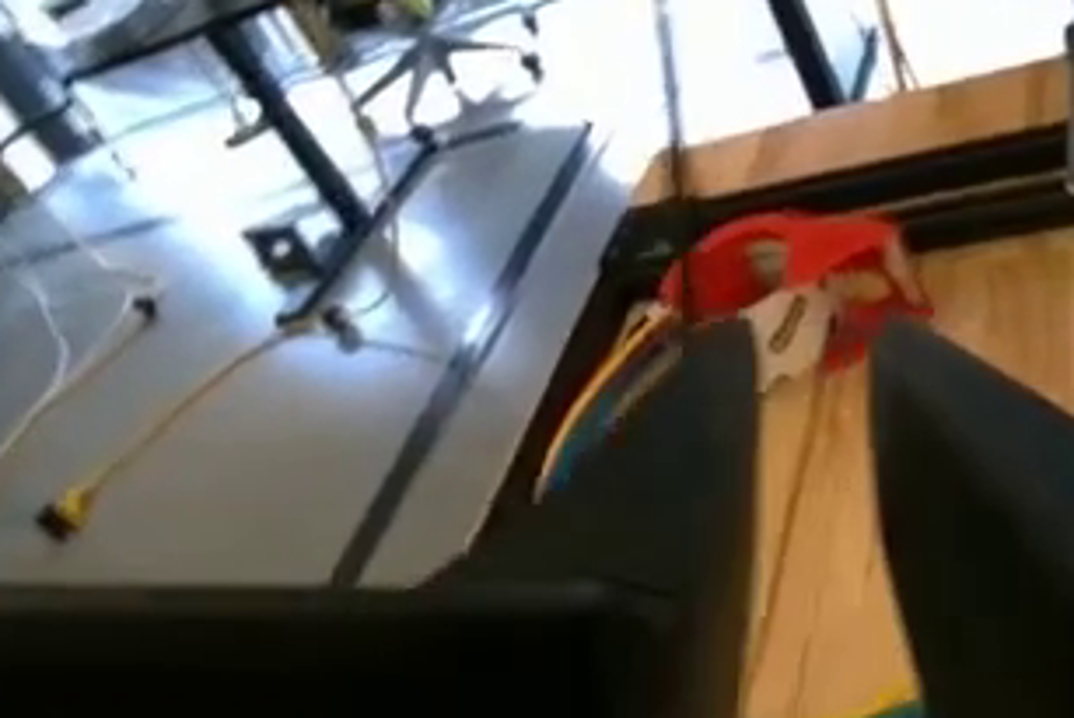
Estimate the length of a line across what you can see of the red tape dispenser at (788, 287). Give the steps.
True size ≈ 9.1 cm
Edge pixels: (757, 214), (824, 368)
Apparent size = √((824 - 757)² + (368 - 214)²) = 168 px
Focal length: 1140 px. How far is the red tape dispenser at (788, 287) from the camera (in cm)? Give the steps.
Distance = focal length · true size / apparent size = 1140 · 9.1 / 168 = 61.8 cm
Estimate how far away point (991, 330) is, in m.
0.564
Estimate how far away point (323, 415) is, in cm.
240.7
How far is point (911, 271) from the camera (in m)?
0.582
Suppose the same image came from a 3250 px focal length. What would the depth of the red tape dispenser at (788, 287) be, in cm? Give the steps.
Distance = focal length · true size / apparent size = 3250 · 9.1 / 168 = 176.0 cm
